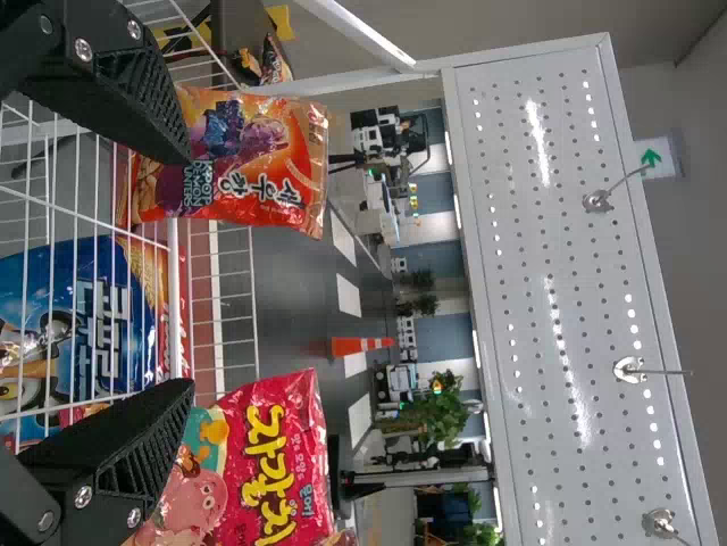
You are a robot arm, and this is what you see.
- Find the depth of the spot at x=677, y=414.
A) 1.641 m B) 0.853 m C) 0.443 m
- C
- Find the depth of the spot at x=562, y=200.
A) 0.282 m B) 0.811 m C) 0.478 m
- C
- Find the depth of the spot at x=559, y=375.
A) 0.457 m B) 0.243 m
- A
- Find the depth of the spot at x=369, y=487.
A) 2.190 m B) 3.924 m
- B
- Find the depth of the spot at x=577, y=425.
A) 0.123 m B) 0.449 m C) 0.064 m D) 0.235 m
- B
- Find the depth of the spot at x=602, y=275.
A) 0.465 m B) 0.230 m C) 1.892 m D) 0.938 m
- A
